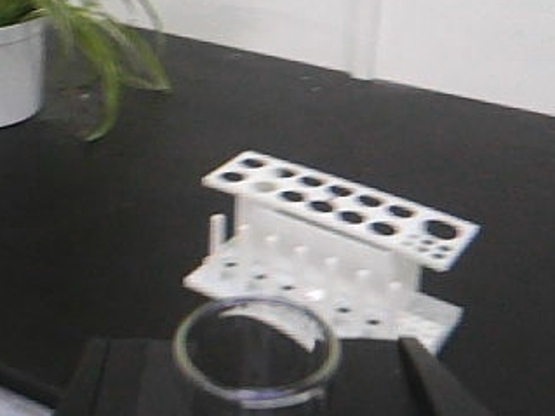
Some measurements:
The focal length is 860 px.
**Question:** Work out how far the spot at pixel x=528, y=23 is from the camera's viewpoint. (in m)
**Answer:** Approximately 1.097 meters.

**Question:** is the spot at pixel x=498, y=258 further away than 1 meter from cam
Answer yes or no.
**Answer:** No.

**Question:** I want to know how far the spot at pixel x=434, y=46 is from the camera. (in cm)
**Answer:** Approximately 116.2 centimeters.

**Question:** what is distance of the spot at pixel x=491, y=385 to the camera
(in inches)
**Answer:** Approximately 26.4 inches.

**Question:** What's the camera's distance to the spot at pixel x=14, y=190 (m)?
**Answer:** Approximately 0.886 meters.

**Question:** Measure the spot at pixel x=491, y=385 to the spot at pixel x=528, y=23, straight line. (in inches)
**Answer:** Approximately 23.0 inches.

